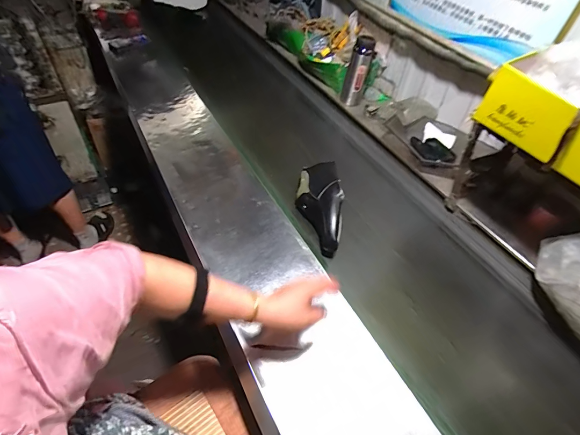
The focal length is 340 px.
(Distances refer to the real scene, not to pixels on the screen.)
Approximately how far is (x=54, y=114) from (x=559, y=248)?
1864 millimetres

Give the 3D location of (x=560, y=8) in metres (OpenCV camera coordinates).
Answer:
(0.650, -0.501, 0.808)

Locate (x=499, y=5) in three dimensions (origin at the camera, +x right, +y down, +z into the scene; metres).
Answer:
(0.572, -0.581, 0.919)

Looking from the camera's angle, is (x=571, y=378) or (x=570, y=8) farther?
(x=570, y=8)

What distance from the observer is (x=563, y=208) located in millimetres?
828

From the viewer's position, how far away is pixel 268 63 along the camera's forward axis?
144.1 centimetres

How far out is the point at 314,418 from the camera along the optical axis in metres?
0.57

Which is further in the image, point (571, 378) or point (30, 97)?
point (30, 97)

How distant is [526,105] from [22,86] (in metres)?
1.72

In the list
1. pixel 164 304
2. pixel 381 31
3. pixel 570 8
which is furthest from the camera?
pixel 381 31

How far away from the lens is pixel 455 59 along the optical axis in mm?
1016

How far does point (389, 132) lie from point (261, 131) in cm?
82.1

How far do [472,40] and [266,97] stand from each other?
2.896 feet

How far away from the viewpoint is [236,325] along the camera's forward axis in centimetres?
59.7

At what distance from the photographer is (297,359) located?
2.032 feet

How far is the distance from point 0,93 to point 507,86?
1328 millimetres

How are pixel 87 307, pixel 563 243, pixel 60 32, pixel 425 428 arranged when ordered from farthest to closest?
pixel 60 32 > pixel 563 243 > pixel 425 428 > pixel 87 307

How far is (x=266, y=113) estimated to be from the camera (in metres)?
1.73

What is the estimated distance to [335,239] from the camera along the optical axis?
77.3 cm

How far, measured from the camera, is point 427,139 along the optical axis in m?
1.14

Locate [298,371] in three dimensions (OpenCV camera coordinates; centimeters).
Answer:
(1.5, 28.0, 61.2)

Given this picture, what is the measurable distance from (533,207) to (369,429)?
2.519 ft

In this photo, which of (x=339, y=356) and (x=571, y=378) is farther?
(x=571, y=378)
